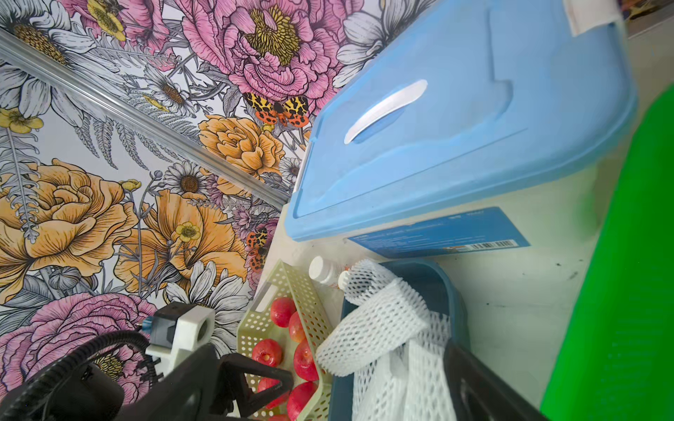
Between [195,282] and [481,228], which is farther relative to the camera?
[195,282]

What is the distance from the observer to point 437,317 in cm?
25.2

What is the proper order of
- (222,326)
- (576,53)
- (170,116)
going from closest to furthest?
(576,53) < (170,116) < (222,326)

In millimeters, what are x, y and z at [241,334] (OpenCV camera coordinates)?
(-211, 253, 557)

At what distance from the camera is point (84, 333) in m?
0.55

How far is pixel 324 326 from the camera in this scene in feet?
1.37

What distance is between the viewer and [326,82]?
1.540ft

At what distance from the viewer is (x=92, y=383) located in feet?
0.70

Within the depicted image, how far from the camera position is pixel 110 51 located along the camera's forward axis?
52.2 centimetres

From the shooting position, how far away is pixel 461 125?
0.17 meters

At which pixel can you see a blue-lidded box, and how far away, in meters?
[474, 109], 0.171 meters

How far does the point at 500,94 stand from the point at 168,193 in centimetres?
80.8

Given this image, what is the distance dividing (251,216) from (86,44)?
0.54 metres

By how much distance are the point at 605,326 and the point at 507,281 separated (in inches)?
4.80

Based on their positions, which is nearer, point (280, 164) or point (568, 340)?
point (568, 340)

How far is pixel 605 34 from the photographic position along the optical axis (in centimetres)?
12.7

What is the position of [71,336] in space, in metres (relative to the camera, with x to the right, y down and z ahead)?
(-0.595, 0.249, 0.540)

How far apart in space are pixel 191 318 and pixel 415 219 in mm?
242
